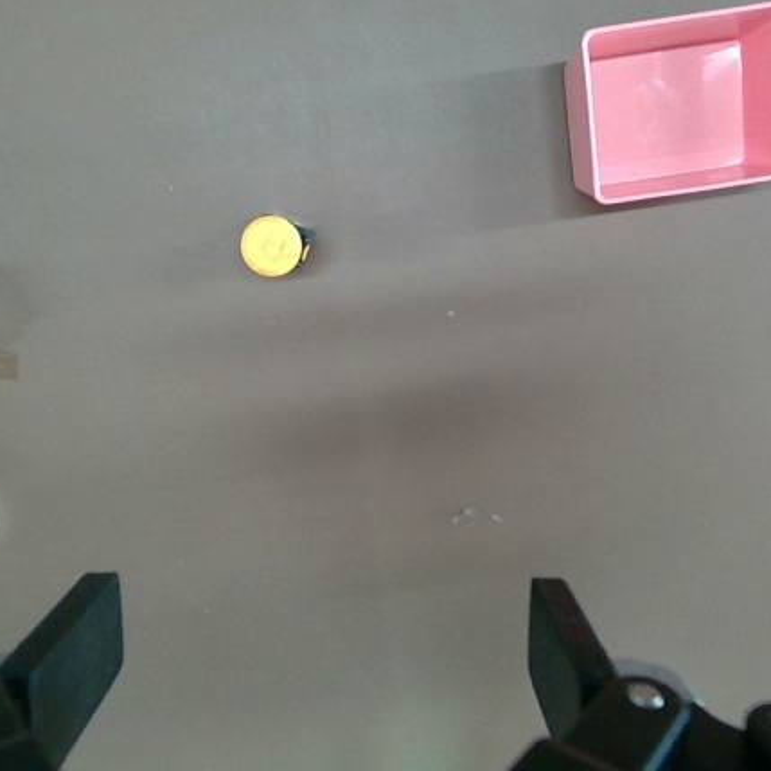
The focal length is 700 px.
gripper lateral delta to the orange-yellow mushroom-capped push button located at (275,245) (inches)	2.1 to the left
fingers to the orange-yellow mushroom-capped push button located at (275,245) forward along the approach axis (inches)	11.7
